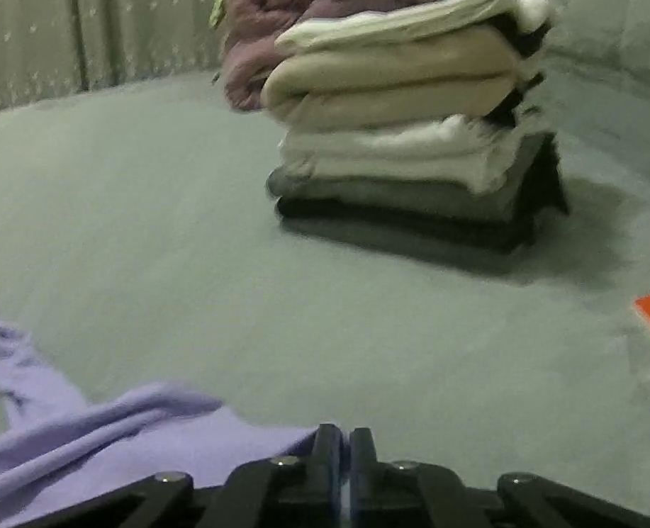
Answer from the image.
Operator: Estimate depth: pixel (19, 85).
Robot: 214.0 cm
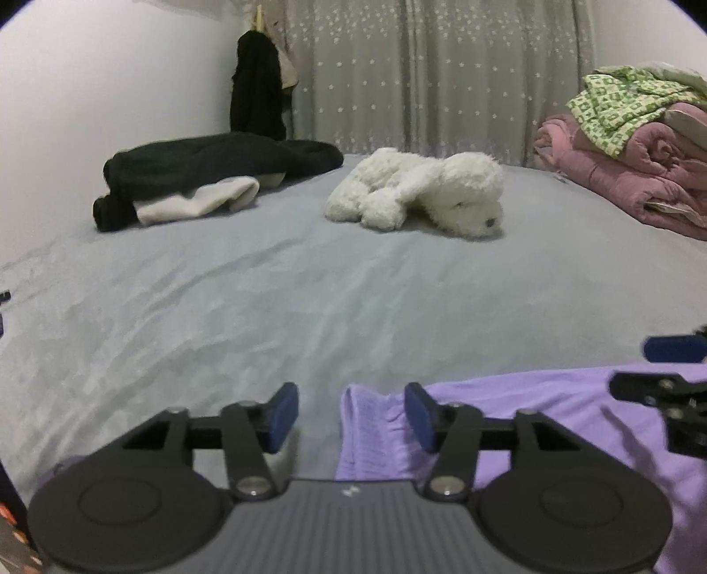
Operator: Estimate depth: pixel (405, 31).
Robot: 156.6 cm
